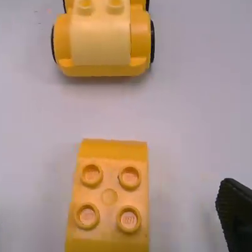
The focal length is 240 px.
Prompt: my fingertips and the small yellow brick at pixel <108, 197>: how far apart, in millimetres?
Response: 4

